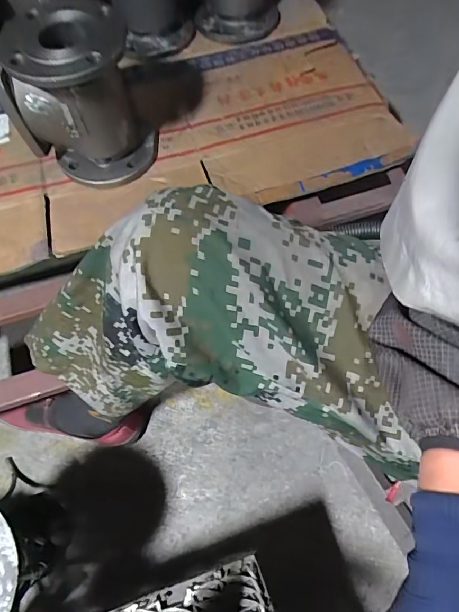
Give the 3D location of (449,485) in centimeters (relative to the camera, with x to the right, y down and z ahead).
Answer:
(12.5, 10.3, 21.8)

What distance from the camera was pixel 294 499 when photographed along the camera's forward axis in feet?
1.967

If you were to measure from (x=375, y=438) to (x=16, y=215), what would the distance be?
2.116 ft

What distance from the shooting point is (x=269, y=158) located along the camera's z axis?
2.393 ft

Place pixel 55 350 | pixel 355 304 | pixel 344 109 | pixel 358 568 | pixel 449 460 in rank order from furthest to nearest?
pixel 344 109 → pixel 358 568 → pixel 55 350 → pixel 355 304 → pixel 449 460

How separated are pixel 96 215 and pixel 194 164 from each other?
0.192 metres

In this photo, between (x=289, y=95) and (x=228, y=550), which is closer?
(x=228, y=550)

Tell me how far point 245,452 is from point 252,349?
0.374 metres

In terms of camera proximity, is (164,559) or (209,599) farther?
(164,559)

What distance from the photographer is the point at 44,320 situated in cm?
45.1

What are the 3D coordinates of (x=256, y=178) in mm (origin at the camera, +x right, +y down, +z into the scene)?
(47, -217, 699)

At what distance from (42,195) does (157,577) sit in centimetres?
63.0

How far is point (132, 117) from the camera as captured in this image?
2.368 ft

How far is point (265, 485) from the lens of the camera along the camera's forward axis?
61.0 centimetres

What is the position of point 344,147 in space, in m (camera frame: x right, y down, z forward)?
(0.218, -0.296, 0.766)

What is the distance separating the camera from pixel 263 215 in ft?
1.072

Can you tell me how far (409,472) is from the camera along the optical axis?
361 millimetres

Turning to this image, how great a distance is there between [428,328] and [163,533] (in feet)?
1.690

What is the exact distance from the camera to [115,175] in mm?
724

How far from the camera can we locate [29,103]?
598 mm

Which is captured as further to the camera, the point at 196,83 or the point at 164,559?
the point at 196,83

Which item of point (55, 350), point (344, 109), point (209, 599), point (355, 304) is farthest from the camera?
point (344, 109)

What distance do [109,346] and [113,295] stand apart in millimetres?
73
